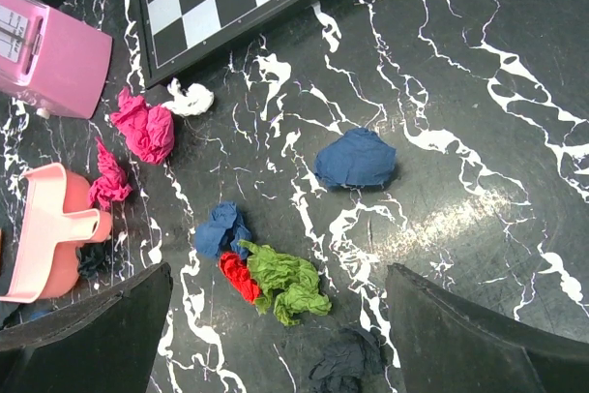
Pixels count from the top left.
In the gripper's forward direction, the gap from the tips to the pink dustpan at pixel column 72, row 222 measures 142 mm.
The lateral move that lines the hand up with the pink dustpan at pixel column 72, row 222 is 189 mm left.
